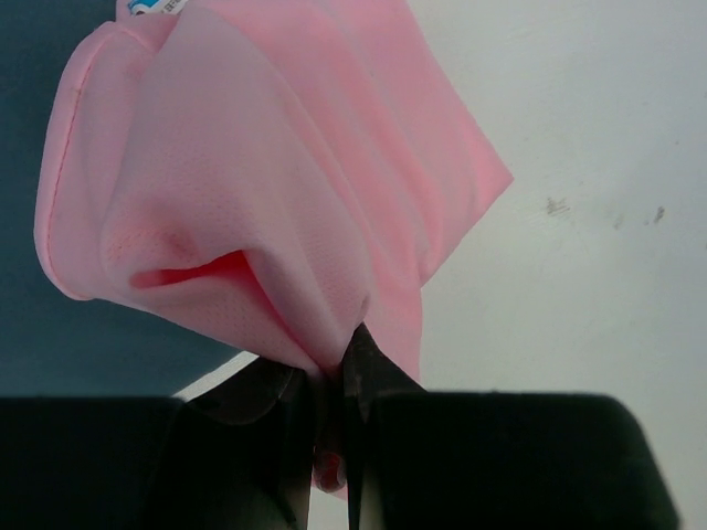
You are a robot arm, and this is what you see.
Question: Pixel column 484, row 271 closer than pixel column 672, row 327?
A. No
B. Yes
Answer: B

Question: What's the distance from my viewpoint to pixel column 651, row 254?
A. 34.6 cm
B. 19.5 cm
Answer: A

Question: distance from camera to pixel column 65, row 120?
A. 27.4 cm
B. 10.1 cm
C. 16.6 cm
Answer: C

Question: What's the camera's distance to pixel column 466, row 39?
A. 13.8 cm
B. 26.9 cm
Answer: B

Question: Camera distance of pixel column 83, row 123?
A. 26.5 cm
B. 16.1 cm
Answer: B

